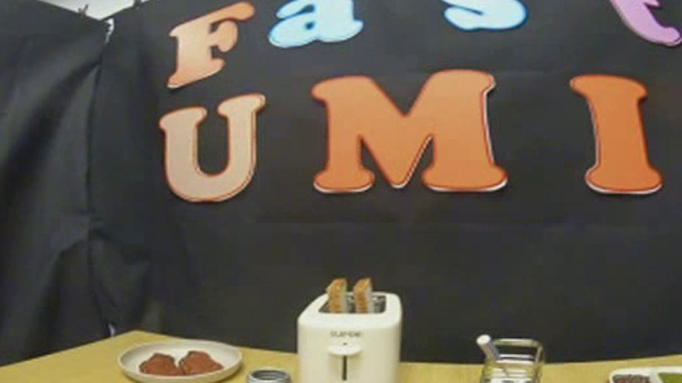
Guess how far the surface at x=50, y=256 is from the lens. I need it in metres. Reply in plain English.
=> Estimated at 0.777 m.
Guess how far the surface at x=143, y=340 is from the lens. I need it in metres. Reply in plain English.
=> Estimated at 0.821 m.
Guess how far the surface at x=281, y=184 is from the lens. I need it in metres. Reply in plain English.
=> Estimated at 0.849 m.
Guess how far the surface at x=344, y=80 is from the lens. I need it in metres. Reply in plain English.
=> Estimated at 0.812 m.
